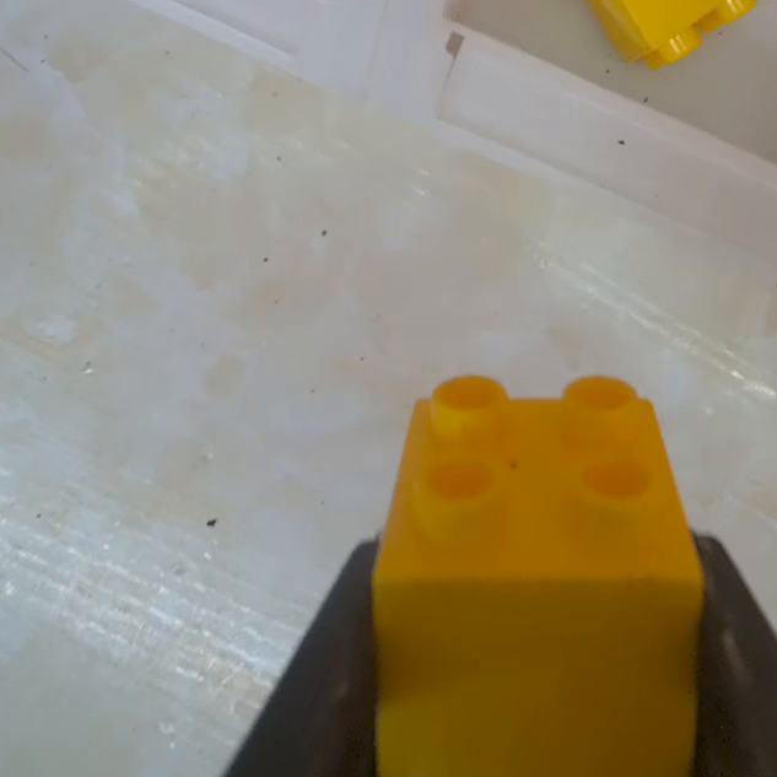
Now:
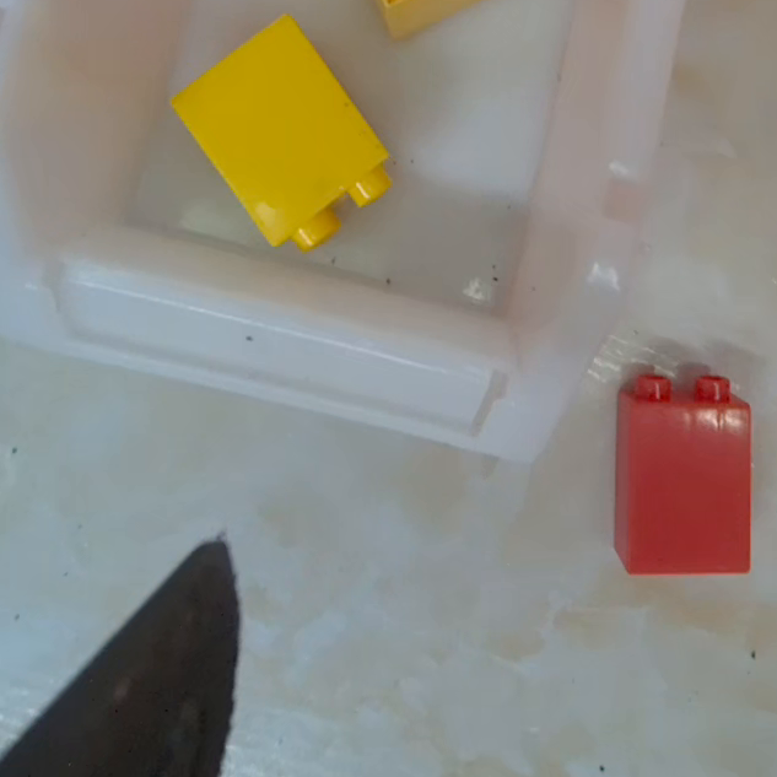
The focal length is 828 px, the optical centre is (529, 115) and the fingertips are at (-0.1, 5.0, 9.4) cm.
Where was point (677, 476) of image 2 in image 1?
out of view
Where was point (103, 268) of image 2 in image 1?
[497, 45]
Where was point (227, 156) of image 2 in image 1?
out of view
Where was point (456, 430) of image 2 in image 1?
out of view
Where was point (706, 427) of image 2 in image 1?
out of view
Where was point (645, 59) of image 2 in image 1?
out of view
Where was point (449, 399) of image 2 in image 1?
out of view
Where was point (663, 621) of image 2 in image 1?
out of view
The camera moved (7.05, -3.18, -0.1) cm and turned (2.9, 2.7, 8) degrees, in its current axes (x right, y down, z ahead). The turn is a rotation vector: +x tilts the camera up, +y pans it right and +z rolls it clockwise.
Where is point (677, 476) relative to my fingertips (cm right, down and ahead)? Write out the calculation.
Same point in image 1: out of view, so can't triangulate
Depth by eye ≈ 20.6 cm
Right of the camera ≈ 3.7 cm
Down from the camera ≈ 8.5 cm
From the fingertips = (right, down, depth) - fingertips = (3.7, 8.5, 20.6) - (-0.1, 5.0, 9.4) = (3.8, 3.5, 11.2) cm
Is that point where the fingertips would close? no
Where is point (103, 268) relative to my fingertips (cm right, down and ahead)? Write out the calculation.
Same point in image 1: (497, 45)
Lens distortion: small
With the camera's turn undone = (497, 45) rotated by (-2.9, -2.7, -8) degrees = (452, 95)
Parallax in x = 452 - 103 = 349 px
Pixels from centre = 452 - 529 = -77 px
Depth = (focal length · move right - pixels from centre · move ahead) / parallax = (828 · 7.05 - (-77) · (-0.1)) / 349 = (5837.4 - 7.7) / 349 = 5829.7 / 349 = 16.7 cm
Right of the camera ≈ -8.6 cm
Down from the camera ≈ 2.9 cm
From the fingertips = (right, down, depth) - fingertips = (-8.6, 2.9, 16.7) - (-0.1, 5.0, 9.4) = (-8.5, -2.1, 7.3) cm
Is that point where the fingertips would close? no
